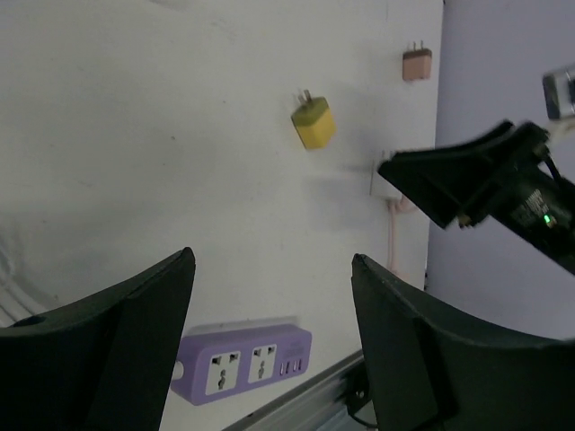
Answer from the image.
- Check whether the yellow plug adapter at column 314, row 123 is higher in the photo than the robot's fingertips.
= Yes
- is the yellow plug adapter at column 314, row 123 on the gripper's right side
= Yes
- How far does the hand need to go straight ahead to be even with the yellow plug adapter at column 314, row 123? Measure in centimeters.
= 24.0
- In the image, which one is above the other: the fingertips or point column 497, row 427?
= The fingertips
